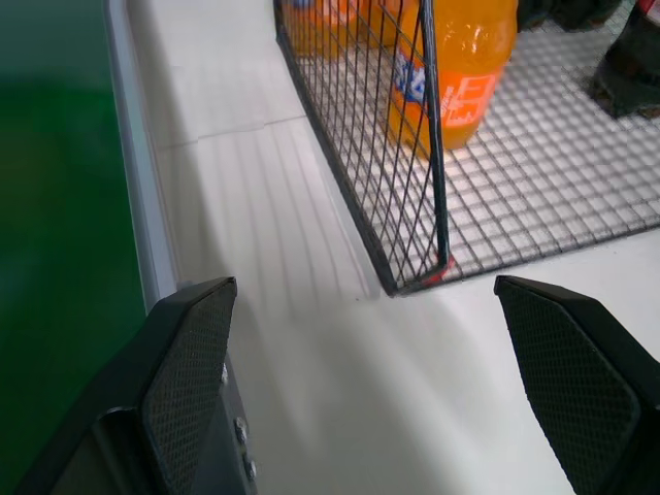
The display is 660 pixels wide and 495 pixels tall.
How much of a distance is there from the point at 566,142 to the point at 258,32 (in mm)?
260

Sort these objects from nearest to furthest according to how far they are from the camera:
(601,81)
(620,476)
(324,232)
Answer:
(620,476) → (324,232) → (601,81)

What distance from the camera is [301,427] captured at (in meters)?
0.178

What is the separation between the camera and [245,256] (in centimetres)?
23.0

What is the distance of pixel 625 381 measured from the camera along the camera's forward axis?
0.059 meters

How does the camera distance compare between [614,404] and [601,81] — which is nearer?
[614,404]

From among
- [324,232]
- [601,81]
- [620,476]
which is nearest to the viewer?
[620,476]

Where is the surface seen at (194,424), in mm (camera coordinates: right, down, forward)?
(-25, 32, 73)

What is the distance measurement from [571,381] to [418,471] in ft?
0.396

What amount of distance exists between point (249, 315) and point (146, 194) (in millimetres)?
94

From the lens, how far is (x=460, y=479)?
0.168 metres

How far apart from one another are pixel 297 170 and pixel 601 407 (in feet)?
0.739

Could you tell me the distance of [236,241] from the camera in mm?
236

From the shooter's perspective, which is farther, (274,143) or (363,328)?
(274,143)

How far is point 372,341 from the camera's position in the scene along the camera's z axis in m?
0.203

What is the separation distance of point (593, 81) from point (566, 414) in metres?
0.327

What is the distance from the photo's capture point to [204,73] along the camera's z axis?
30.9 cm

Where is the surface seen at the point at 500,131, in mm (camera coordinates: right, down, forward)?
(124, -87, 294)

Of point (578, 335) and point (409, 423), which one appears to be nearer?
point (578, 335)

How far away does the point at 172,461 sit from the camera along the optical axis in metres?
0.064

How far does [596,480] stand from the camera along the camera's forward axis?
65 millimetres

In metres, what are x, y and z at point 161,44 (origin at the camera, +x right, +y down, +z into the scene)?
(-0.139, -0.168, 0.327)

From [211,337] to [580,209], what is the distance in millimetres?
253
